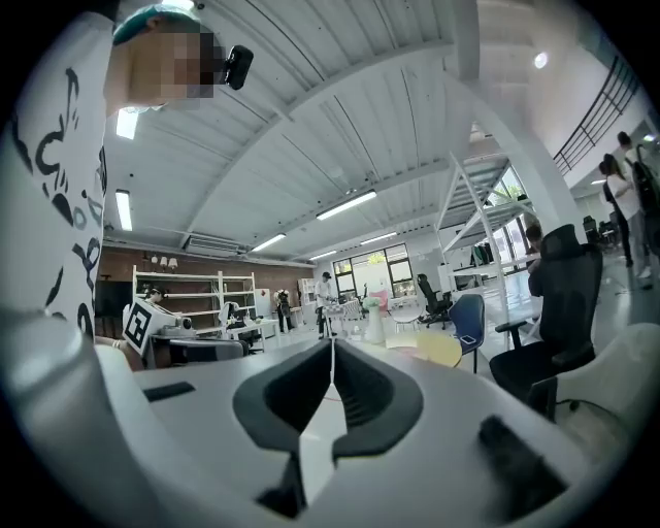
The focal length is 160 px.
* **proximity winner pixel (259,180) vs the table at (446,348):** the table at (446,348)
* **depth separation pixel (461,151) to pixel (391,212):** 2.5 m
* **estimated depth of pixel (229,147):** 1.5 m
